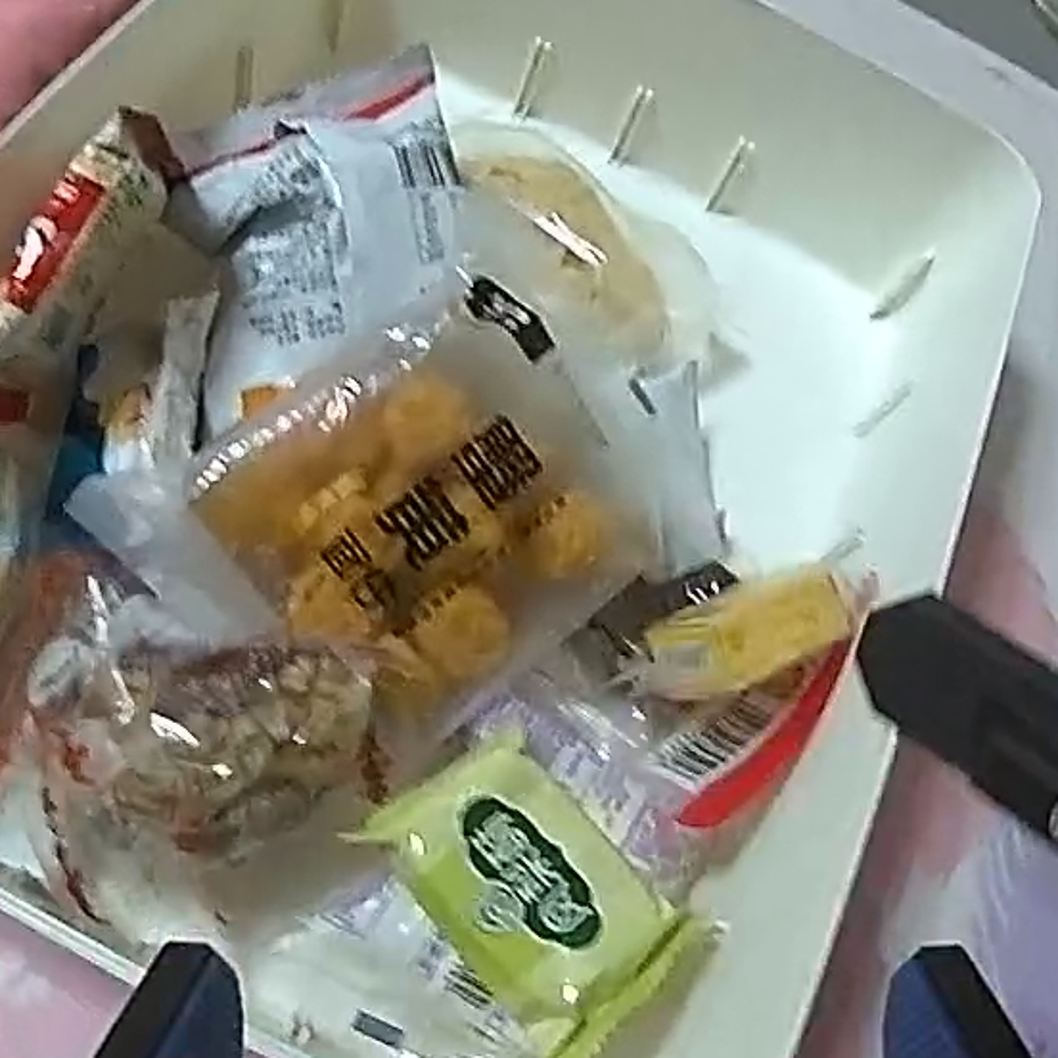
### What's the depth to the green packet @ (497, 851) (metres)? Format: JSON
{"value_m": 0.242}

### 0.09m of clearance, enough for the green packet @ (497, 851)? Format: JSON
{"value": true}

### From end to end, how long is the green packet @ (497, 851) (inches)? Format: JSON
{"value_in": 2.6}

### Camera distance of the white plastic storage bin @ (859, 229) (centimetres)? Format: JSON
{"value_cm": 37.1}

